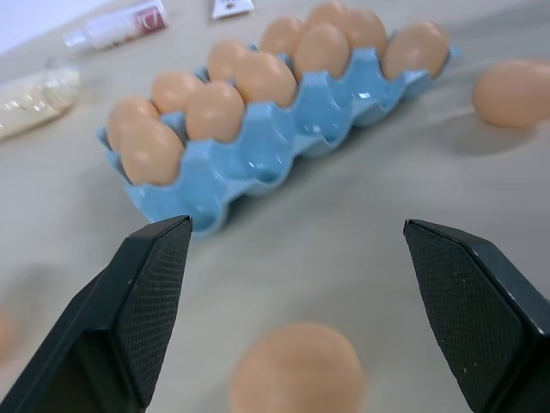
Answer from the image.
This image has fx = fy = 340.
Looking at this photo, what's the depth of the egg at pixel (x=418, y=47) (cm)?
23.2
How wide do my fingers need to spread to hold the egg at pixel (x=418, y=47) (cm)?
4.1
